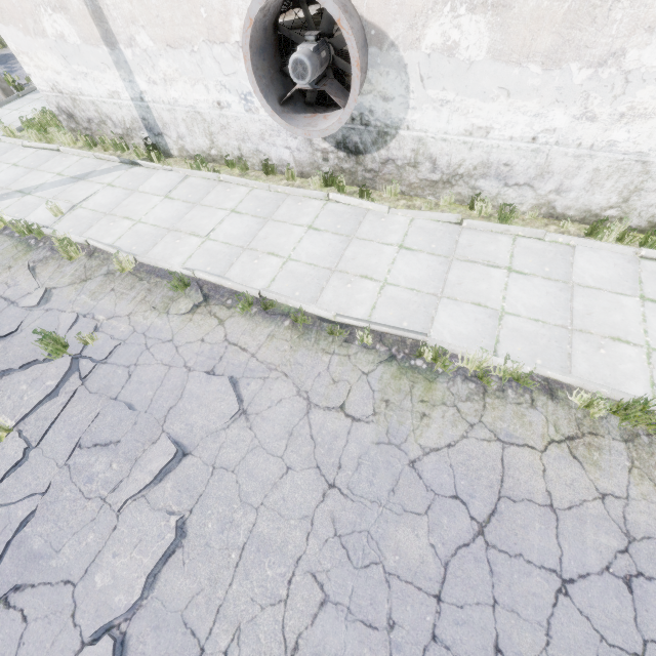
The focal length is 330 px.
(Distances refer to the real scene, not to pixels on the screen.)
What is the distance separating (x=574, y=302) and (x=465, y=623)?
4.77 metres

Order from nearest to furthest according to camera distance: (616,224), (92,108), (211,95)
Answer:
(616,224) → (211,95) → (92,108)

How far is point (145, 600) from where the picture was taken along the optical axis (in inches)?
141

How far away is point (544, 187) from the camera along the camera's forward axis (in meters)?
6.17

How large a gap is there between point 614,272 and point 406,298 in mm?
3577

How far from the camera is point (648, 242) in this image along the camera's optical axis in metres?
5.77

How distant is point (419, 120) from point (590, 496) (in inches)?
253

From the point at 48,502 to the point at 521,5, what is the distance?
9.15 m

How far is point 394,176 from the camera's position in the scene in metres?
7.21

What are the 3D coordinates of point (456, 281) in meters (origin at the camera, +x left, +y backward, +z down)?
(-2.29, -5.84, -0.83)

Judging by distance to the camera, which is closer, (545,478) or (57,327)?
(545,478)

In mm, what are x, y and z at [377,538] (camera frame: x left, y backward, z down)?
(-567, -3738, 2401)

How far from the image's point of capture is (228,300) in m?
6.03

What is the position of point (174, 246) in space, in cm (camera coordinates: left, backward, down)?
(330, -706, -175)

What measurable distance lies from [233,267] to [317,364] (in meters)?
2.86

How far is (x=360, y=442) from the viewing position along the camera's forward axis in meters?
4.37

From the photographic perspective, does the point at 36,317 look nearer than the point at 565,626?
No

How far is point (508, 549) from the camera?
3.58 m

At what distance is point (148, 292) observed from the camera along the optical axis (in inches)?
243

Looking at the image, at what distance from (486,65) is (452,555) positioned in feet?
22.6

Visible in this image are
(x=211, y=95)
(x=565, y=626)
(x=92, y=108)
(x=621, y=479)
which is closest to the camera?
(x=565, y=626)

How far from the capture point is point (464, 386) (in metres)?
4.70

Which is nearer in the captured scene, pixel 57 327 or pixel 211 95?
pixel 57 327
